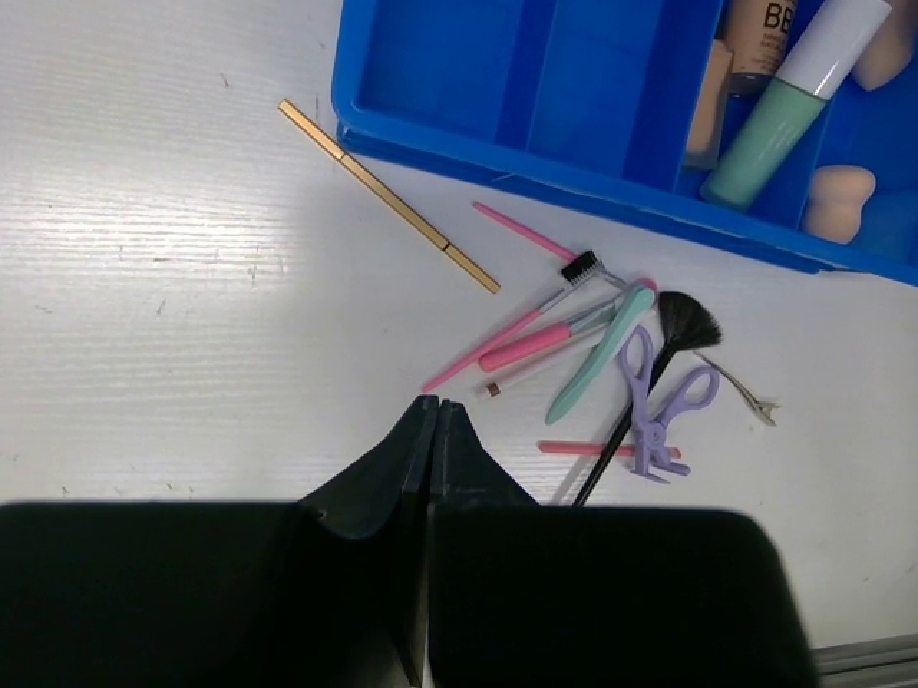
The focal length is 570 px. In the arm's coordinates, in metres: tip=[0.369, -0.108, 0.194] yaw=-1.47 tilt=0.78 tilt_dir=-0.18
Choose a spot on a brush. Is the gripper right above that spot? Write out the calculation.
Brush: pixel (674, 330)
Going straight down, the gripper lands at: (365, 333)
Offset right in the image ≈ 0.201 m
Offset up in the image ≈ -0.002 m
Image right, in the arm's axes = (cos(yaw), sin(yaw)) = (cos(-1.47), sin(-1.47)) = (0.101, -0.995)
Image up, in the arm's axes = (-sin(yaw), cos(yaw)) = (0.995, 0.101)
Move = offset right * image right + offset up * image up = 0.201 * (0.101, -0.995) + (-0.002) * (0.995, 0.101) = (0.018, -0.200) m
Target = tip + move = (0.369, -0.108) + (0.018, -0.200) = (0.387, -0.308) m
Distance to move = sqrt(0.018^2 + (-0.200)^2) = 0.201 m
Lined up (within 0.02 m)? 0.201 >= 0.02, so no
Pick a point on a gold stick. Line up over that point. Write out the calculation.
Gold stick: pixel (389, 194)
Going straight down, the gripper lands at: (365, 333)
Offset right in the image ≈ 0.014 m
Offset up in the image ≈ 0.077 m
Image right, in the arm's axes = (cos(yaw), sin(yaw)) = (cos(-1.47), sin(-1.47)) = (0.101, -0.995)
Image up, in the arm's axes = (-sin(yaw), cos(yaw)) = (0.995, 0.101)
Move = offset right * image right + offset up * image up = 0.014 * (0.101, -0.995) + 0.077 * (0.995, 0.101) = (0.078, -0.006) m
Target = tip + move = (0.369, -0.108) + (0.078, -0.006) = (0.447, -0.114) m
Distance to move = sqrt(0.078^2 + (-0.006)^2) = 0.078 m
Lined up to begin with (within 0.02 m)? 0.078 >= 0.02, so no
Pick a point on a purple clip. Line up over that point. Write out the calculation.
Purple clip: pixel (660, 416)
Going straight down, the gripper lands at: (365, 333)
Offset right in the image ≈ 0.193 m
Offset up in the image ≈ -0.059 m
Image right, in the arm's axes = (cos(yaw), sin(yaw)) = (cos(-1.47), sin(-1.47)) = (0.101, -0.995)
Image up, in the arm's axes = (-sin(yaw), cos(yaw)) = (0.995, 0.101)
Move = offset right * image right + offset up * image up = 0.193 * (0.101, -0.995) + (-0.059) * (0.995, 0.101) = (-0.039, -0.198) m
Target = tip + move = (0.369, -0.108) + (-0.039, -0.198) = (0.330, -0.306) m
Distance to move = sqrt((-0.039)^2 + (-0.198)^2) = 0.202 m
Lined up to begin with (within 0.02 m)? 0.202 >= 0.02, so no
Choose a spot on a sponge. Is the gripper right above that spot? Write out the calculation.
Sponge: pixel (839, 201)
Going straight down, the gripper lands at: (365, 333)
Offset right in the image ≈ 0.292 m
Offset up in the image ≈ 0.081 m
Image right, in the arm's axes = (cos(yaw), sin(yaw)) = (cos(-1.47), sin(-1.47)) = (0.101, -0.995)
Image up, in the arm's axes = (-sin(yaw), cos(yaw)) = (0.995, 0.101)
Move = offset right * image right + offset up * image up = 0.292 * (0.101, -0.995) + 0.081 * (0.995, 0.101) = (0.110, -0.282) m
Target = tip + move = (0.369, -0.108) + (0.110, -0.282) = (0.479, -0.390) m
Distance to move = sqrt(0.110^2 + (-0.282)^2) = 0.303 m
Lined up (within 0.02 m)? 0.303 >= 0.02, so no
